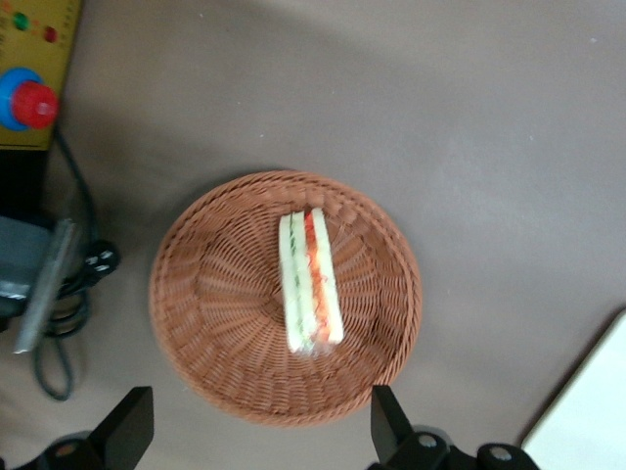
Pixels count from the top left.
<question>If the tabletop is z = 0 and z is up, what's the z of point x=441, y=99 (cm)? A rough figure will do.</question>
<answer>0 cm.</answer>
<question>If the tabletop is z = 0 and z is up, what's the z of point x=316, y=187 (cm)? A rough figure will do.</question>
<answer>5 cm.</answer>
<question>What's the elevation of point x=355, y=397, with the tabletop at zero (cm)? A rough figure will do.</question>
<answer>5 cm.</answer>
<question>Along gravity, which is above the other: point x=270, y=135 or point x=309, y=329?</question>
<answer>Point x=309, y=329.</answer>
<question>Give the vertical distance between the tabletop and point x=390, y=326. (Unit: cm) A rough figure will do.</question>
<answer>3 cm.</answer>
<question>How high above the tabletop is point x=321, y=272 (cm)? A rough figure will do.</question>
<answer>9 cm.</answer>
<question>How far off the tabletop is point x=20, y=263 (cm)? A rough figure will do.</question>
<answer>7 cm.</answer>
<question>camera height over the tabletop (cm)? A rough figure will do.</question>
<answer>43 cm.</answer>
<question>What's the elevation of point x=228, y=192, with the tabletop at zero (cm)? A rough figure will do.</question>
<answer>5 cm.</answer>
